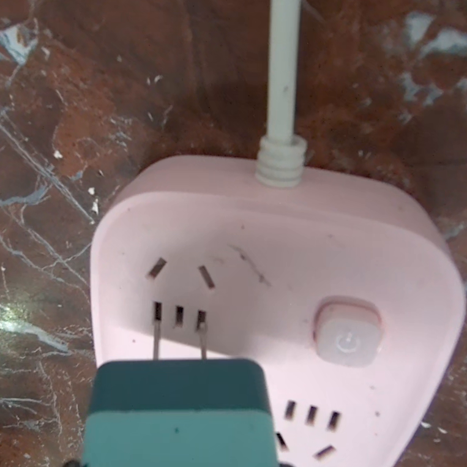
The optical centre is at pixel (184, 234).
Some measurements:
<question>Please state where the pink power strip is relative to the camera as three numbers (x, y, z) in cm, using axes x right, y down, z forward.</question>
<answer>(2.5, 0.3, 10.2)</answer>
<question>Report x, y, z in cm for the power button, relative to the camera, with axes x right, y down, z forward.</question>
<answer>(4.4, 2.3, 10.4)</answer>
